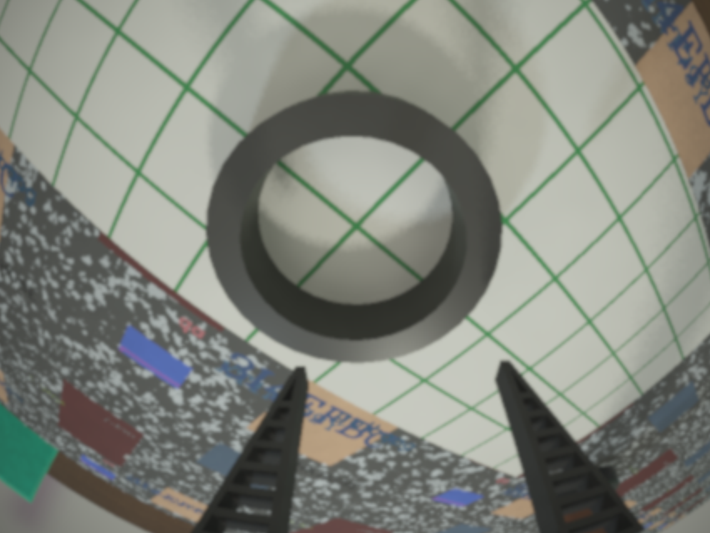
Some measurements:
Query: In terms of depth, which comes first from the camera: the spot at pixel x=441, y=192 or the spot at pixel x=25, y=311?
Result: Of the two, the spot at pixel x=441, y=192 and the spot at pixel x=25, y=311, the one nearest the camera is the spot at pixel x=441, y=192.
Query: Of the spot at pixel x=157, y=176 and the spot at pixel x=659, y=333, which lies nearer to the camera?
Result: Weighing the spot at pixel x=157, y=176 against the spot at pixel x=659, y=333 for camera distance, the nearer is the spot at pixel x=157, y=176.
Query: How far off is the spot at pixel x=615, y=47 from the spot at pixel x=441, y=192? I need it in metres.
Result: A straight line from the spot at pixel x=441, y=192 to the spot at pixel x=615, y=47 would be 0.096 m long.
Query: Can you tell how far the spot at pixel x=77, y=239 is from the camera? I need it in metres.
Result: The distance between the lens and the spot at pixel x=77, y=239 is 0.147 m.
